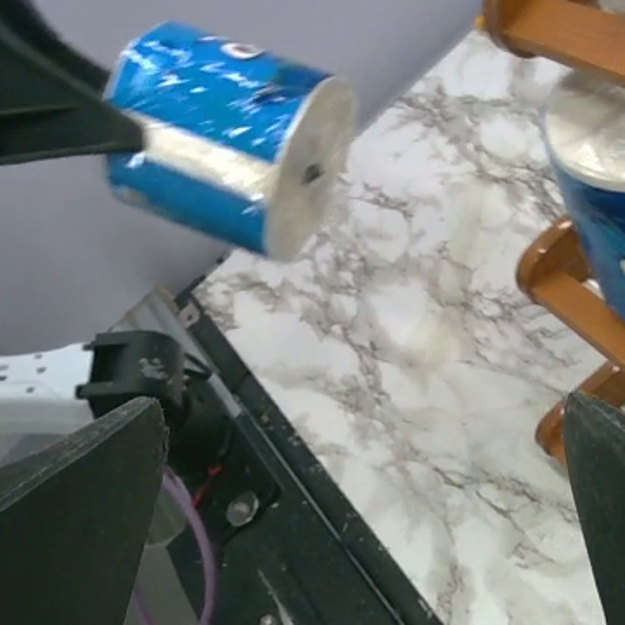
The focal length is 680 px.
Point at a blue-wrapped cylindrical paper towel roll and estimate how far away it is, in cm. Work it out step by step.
Location: (251, 127)
Endpoints: (106, 95), (335, 179)
Apparent span = √((335 − 106)² + (179 − 95)²) = 244 px
Actual span ≈ 12.4 cm
Depth = focal length × actual span ÷ apparent span = 680 × 12.4 ÷ 244 = 34.6 cm
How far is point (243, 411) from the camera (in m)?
0.66
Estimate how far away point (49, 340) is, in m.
0.81
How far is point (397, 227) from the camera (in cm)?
69.6
